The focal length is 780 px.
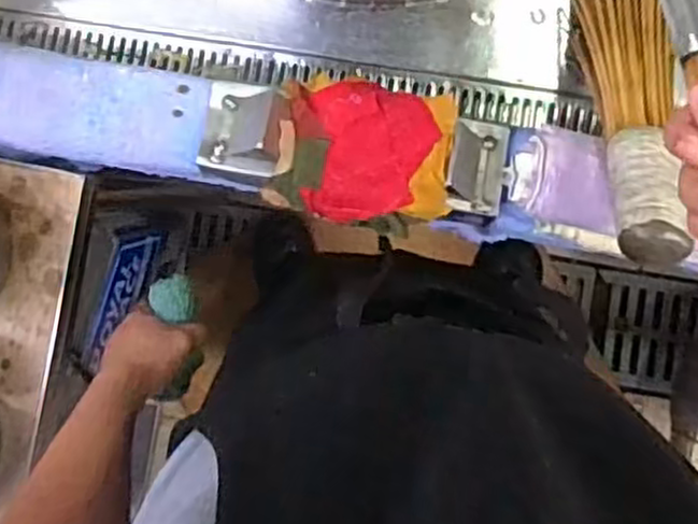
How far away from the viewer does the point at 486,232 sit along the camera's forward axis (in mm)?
713

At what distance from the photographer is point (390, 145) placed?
645 millimetres

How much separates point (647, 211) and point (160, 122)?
39.3 cm

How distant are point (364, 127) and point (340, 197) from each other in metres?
0.061

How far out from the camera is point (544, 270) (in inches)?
57.48

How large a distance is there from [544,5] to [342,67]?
7.59 inches

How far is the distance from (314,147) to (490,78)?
19.6cm

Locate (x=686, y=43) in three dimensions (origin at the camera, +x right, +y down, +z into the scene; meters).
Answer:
(0.174, -0.116, 0.407)

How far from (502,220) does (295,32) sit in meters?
0.257

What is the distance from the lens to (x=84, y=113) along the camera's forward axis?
0.660 meters

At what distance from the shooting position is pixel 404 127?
0.644m

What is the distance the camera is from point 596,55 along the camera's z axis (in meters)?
0.647

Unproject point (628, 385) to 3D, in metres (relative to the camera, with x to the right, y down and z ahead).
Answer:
(0.477, 0.198, 1.452)

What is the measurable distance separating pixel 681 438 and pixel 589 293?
0.281 metres

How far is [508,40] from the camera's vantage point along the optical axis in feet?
2.342

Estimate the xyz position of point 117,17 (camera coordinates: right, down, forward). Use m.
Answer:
(-0.224, -0.236, 0.712)

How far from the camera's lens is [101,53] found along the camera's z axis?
0.717 meters

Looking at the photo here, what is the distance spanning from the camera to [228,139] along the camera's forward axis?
0.652m
